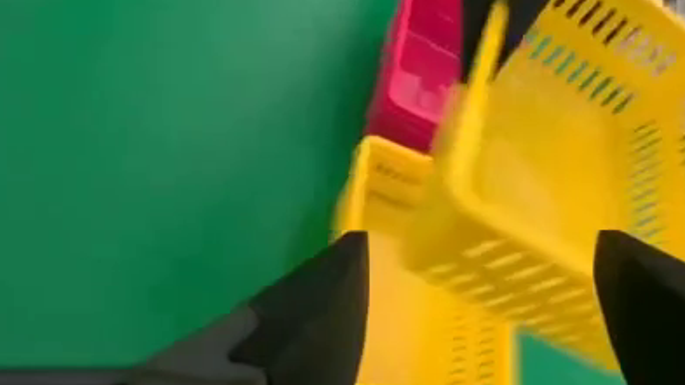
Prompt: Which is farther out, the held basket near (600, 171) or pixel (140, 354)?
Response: pixel (140, 354)

